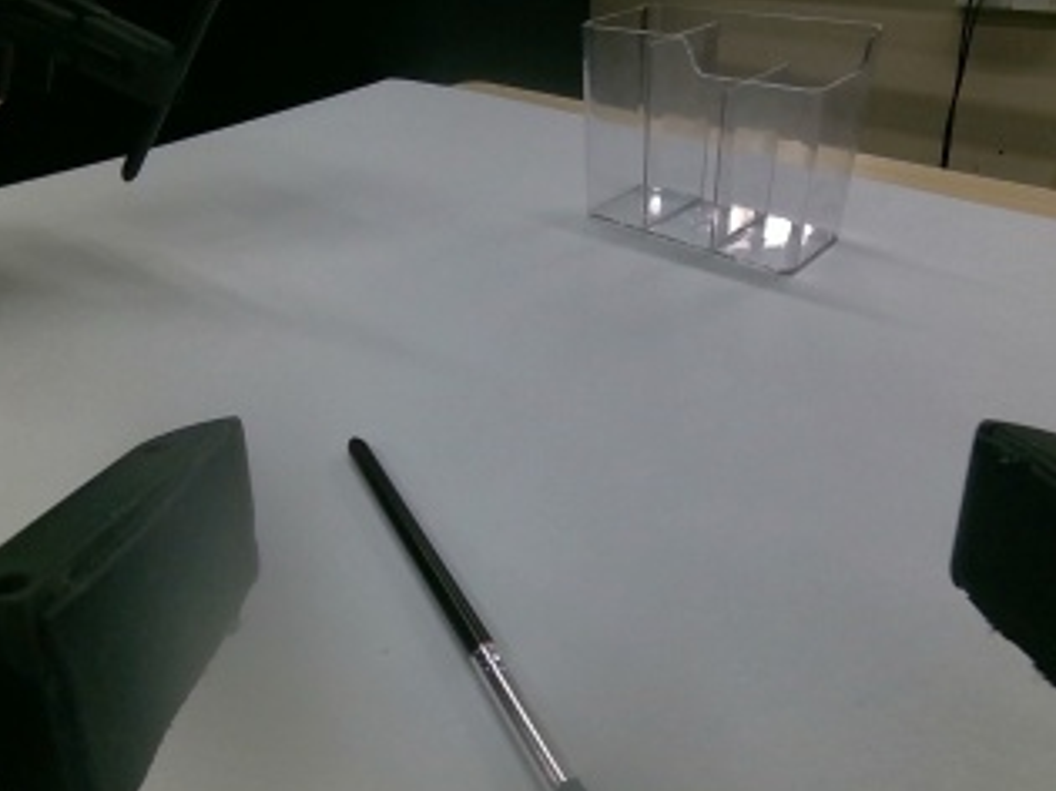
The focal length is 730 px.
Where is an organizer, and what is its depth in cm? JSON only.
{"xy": [725, 92], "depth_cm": 31.9}
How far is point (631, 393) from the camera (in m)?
0.279
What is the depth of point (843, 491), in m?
0.232
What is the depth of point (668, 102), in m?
0.341
